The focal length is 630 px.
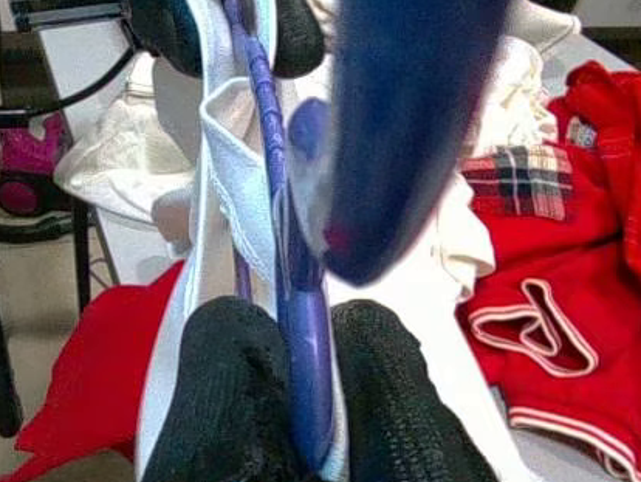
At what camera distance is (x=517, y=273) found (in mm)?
411

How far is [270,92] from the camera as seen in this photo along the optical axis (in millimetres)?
125

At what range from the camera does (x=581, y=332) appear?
0.393 m

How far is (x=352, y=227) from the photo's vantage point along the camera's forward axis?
0.235 feet

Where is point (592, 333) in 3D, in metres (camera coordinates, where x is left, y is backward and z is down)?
(-0.167, -0.399, 0.058)

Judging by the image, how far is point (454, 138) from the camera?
0.065 metres

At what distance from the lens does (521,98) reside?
0.507 metres

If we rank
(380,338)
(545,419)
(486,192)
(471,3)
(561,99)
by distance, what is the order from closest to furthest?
(471,3), (380,338), (545,419), (486,192), (561,99)

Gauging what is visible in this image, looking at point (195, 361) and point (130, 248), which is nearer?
point (195, 361)

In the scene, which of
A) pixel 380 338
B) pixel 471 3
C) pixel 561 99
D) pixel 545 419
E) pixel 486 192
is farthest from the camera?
pixel 561 99

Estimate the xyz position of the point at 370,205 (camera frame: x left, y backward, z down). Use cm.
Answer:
(-0.5, -7.1, -0.4)

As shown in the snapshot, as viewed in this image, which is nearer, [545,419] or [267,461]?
[267,461]

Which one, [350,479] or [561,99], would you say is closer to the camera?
[350,479]

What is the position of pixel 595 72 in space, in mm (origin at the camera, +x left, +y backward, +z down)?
(-214, -519, -131)

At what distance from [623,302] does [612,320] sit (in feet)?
0.069

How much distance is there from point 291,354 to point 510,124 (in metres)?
0.441

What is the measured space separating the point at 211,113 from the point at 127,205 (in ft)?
1.000

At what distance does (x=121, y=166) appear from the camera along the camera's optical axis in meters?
0.428

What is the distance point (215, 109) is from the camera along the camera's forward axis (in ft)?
0.424

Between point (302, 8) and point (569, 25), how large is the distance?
0.658 m

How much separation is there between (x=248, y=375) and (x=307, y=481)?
13 mm

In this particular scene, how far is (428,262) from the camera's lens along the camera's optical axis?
0.337 m
